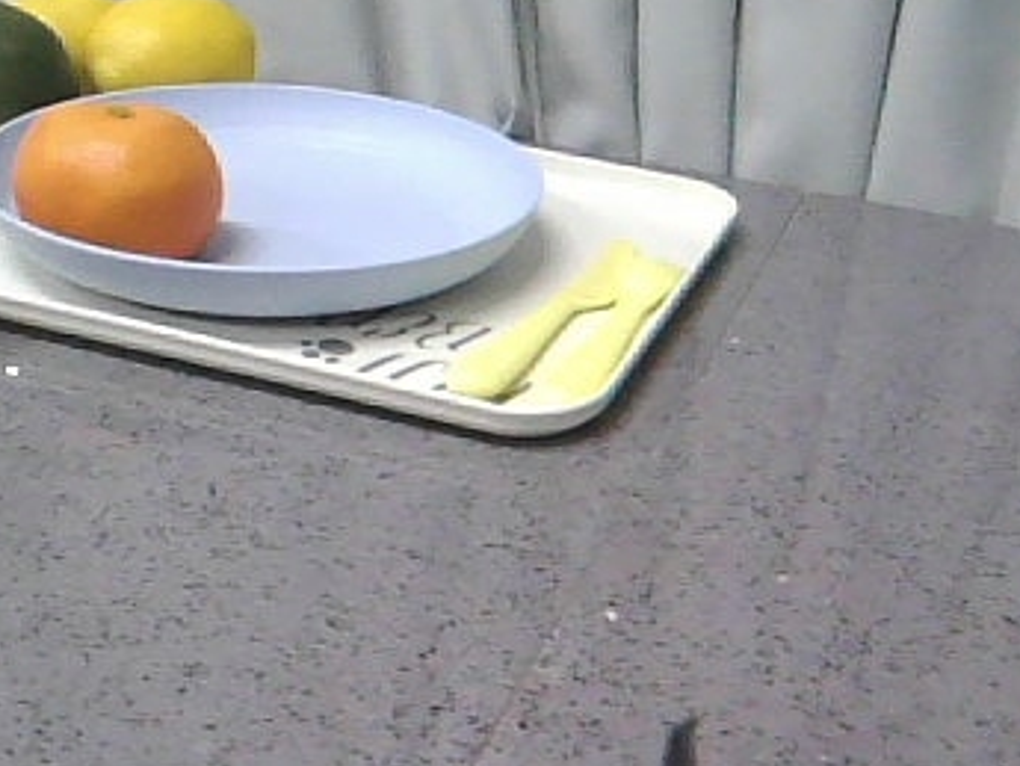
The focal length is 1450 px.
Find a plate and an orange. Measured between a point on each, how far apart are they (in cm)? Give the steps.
Plate: at (368, 199), depth: about 66.2 cm
Orange: at (116, 175), depth: about 51.7 cm
Offset across the image: about 6.7 cm
Depth offset = 66.2 - 51.7 = 14.5 cm
Distance = sqrt(offset across the image^2 + depth offset^2) = sqrt(6.7^2 + 14.5^2) = 16.0 cm
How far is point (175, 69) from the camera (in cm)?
67.8
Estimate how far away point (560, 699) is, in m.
0.373
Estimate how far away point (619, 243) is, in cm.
63.2
